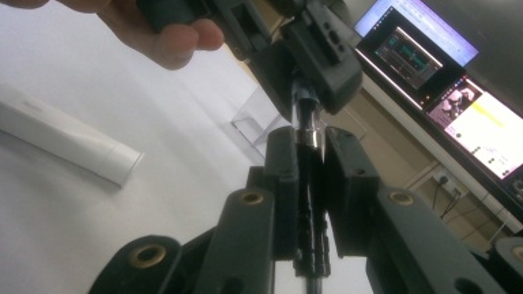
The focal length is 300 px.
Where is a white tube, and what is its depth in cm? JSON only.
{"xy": [27, 119], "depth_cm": 17.2}
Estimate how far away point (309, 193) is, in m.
0.09
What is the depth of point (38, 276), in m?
0.14
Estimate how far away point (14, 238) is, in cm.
14.3
